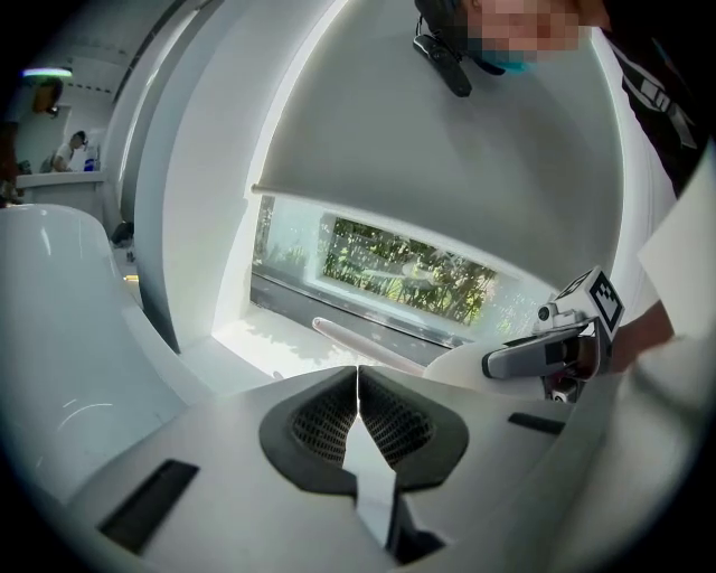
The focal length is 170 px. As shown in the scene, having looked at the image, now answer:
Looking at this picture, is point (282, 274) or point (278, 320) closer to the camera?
point (278, 320)

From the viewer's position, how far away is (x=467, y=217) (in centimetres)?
21.1

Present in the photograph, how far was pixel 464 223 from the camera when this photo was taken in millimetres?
214

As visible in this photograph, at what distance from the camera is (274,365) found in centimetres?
30.7

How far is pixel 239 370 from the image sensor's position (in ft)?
0.868

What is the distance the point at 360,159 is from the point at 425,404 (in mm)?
296

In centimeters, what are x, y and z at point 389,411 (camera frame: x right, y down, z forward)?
(1.6, 6.3, 7.1)

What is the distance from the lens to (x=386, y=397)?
0.243 ft

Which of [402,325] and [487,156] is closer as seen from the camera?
[487,156]

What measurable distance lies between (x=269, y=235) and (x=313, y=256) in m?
0.222

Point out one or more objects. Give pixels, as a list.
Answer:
- window [408, 269]

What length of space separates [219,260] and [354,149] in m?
0.325

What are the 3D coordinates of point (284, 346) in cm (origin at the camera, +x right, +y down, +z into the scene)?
(-17.1, 14.7, 36.4)

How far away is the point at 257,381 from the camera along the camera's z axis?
0.261 meters

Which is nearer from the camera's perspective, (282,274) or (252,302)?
(252,302)

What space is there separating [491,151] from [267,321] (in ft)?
1.935

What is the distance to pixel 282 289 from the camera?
509 mm

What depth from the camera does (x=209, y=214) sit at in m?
0.228
